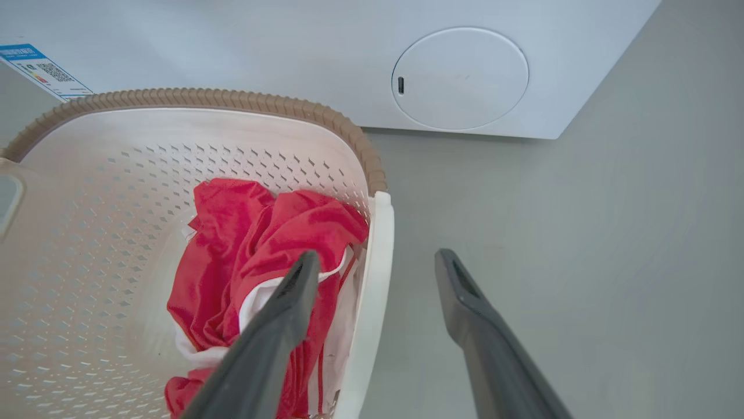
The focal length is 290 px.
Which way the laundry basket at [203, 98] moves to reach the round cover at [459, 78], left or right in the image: right.
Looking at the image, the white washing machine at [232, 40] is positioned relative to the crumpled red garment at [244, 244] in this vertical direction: up.
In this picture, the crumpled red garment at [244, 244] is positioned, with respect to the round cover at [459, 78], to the left.
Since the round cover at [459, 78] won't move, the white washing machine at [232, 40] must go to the right in the image to meet it.
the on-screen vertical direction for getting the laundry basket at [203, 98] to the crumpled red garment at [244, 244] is down
